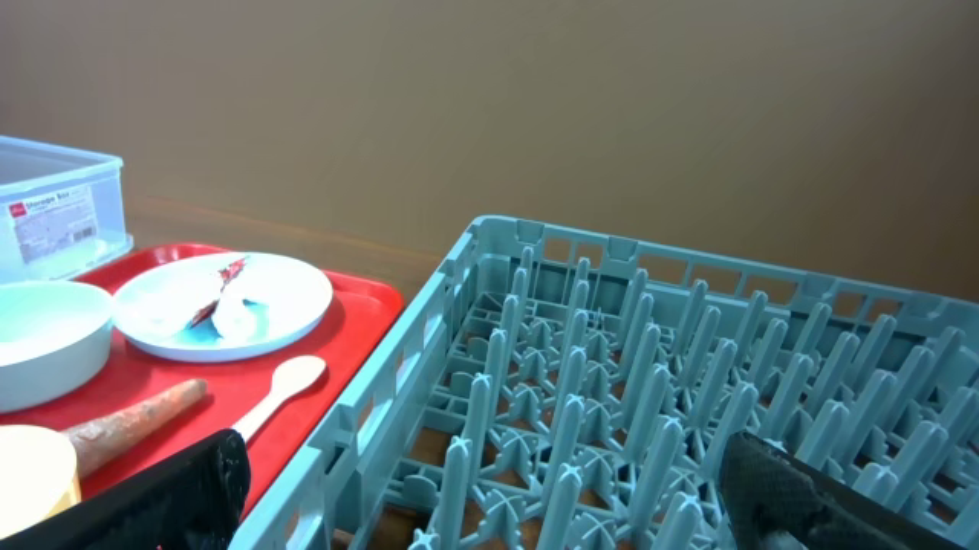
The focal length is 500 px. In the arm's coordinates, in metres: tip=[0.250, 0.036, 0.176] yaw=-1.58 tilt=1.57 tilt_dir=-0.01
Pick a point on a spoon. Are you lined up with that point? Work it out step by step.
Spoon: at (276, 388)
Spot straight below the gripper: below the picture
Error right in the picture ~ -0.137 m
Error up in the picture ~ 0.229 m
Picture right, in the arm's axes = (cos(yaw), sin(yaw)) = (cos(-1.58), sin(-1.58)) = (-0.009, -1.000)
Picture up, in the arm's axes = (-sin(yaw), cos(yaw)) = (1.000, -0.009)
Move = error right * picture right + error up * picture up = -0.137 * (-0.009, -1.000) + 0.229 * (1.000, -0.009) = (0.230, 0.135) m
Goal = tip + move = (0.250, 0.036) + (0.230, 0.135) = (0.480, 0.171) m
Distance to move = sqrt(0.230**2 + 0.135**2) = 0.267 m
Lined up (within 0.02 m)? 0.267 >= 0.02, so no
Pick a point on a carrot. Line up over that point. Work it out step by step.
Carrot: at (138, 420)
Spot straight below the gripper: below the picture
Error right in the picture ~ -0.200 m
Error up in the picture ~ 0.168 m
Picture right, in the arm's axes = (cos(yaw), sin(yaw)) = (cos(-1.58), sin(-1.58)) = (-0.009, -1.000)
Picture up, in the arm's axes = (-sin(yaw), cos(yaw)) = (1.000, -0.009)
Move = error right * picture right + error up * picture up = -0.200 * (-0.009, -1.000) + 0.168 * (1.000, -0.009) = (0.170, 0.198) m
Goal = tip + move = (0.250, 0.036) + (0.170, 0.198) = (0.420, 0.234) m
Distance to move = sqrt(0.170**2 + 0.198**2) = 0.261 m
Already lined up (within 0.02 m)? 0.261 >= 0.02, so no
